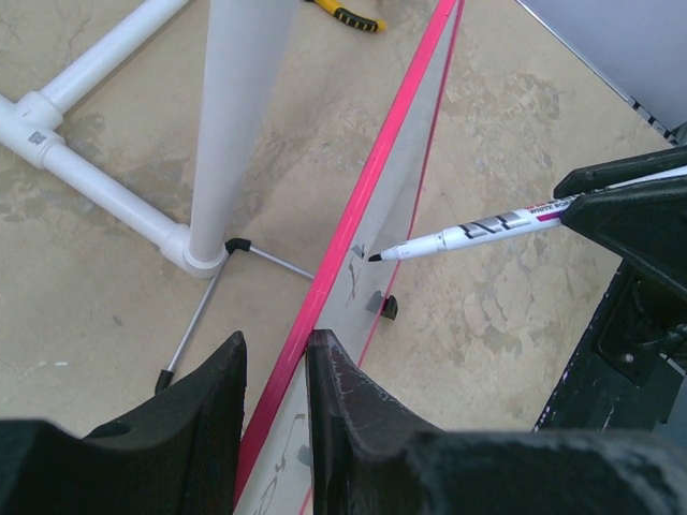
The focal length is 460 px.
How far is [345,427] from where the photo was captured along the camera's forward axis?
7.7 cm

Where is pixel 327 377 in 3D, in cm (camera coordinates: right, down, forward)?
(-0.4, 2.7, 10.4)

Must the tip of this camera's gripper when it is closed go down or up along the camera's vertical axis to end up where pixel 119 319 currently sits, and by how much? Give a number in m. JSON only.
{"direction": "down", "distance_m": 0.027}

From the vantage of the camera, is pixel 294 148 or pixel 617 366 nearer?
pixel 294 148

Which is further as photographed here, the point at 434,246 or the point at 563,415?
the point at 563,415

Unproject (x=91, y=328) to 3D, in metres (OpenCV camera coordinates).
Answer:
(-0.209, 0.059, 0.365)

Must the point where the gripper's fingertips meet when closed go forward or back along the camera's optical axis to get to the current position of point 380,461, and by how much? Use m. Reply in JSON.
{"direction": "back", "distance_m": 0.105}

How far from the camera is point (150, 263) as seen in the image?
39.4cm

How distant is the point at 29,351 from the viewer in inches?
13.62

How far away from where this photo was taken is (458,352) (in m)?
0.47

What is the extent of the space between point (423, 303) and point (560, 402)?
179 millimetres

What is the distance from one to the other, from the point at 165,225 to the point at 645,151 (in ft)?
2.01

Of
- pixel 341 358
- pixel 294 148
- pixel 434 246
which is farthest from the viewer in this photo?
pixel 294 148

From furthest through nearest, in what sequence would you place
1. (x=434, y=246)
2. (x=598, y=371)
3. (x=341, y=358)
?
1. (x=598, y=371)
2. (x=434, y=246)
3. (x=341, y=358)

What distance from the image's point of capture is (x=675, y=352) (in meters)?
0.54

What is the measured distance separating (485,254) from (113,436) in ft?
1.58

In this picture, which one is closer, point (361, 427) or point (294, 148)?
point (361, 427)

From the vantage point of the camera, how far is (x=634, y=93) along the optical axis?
2.264 feet

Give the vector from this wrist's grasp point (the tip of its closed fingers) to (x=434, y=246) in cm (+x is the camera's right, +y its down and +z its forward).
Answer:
(5.7, -3.0, 5.2)

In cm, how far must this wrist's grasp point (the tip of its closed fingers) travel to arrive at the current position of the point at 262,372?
27.2

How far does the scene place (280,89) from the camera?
48.2cm

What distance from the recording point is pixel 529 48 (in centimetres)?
61.7

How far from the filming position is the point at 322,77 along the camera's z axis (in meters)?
0.50

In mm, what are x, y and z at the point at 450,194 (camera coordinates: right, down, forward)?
(115, -69, 515)

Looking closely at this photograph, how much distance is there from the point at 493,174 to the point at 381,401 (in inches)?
19.50

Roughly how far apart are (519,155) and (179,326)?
429 mm

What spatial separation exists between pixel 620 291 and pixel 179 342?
0.49 meters
